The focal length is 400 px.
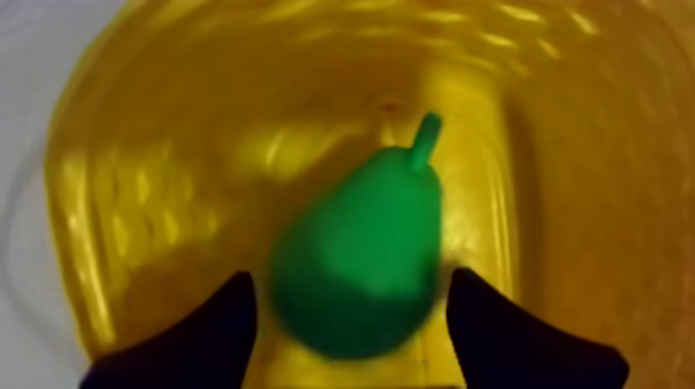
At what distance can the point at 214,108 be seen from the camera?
138 millimetres

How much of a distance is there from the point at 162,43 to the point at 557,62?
13.4 centimetres

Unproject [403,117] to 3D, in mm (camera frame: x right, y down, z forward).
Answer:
(26, -37, 179)

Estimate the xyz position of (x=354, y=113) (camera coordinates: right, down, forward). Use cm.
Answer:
(0.3, -3.8, 17.8)

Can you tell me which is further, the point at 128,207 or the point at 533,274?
the point at 533,274

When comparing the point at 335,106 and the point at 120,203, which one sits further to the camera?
the point at 335,106

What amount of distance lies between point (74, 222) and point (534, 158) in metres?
0.179

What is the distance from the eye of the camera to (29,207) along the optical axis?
225 mm

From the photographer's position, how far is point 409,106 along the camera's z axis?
177mm

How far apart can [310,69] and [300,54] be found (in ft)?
0.037

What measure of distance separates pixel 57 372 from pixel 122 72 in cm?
26.9

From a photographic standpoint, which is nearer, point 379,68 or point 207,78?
point 207,78

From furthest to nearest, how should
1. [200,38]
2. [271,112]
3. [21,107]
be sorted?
[21,107], [271,112], [200,38]

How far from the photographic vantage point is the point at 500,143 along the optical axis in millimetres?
173

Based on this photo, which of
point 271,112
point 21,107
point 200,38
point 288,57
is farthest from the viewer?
point 21,107

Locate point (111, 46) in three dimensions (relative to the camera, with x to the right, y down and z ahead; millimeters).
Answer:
(-69, -44, 95)

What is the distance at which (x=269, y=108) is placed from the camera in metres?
0.155

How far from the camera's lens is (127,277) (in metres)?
0.125

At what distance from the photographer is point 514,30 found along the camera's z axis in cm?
12.5

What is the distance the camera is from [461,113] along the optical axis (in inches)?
6.97

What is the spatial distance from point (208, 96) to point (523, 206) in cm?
14.1

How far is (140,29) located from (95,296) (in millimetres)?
86

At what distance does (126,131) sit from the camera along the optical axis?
11.9cm
